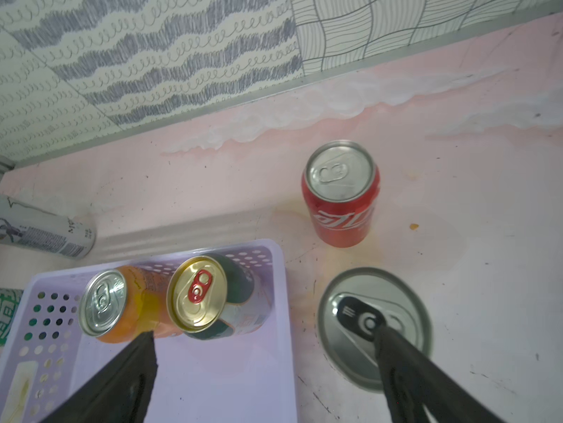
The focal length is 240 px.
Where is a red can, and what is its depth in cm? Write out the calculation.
Location: (341, 175)
Edges: (301, 183), (374, 202)
Size in the image = sqrt((374 - 301)**2 + (202 - 183)**2) = 75 px
Real size ~ 5.9 cm
Distance from the camera = focal length * real size / size in the image = 240 * 5.9 / 75 = 18.9 cm
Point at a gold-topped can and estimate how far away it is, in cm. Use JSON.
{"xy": [219, 304], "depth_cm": 18.0}
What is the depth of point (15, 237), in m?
0.316
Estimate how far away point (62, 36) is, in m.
0.360
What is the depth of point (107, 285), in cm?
22.0
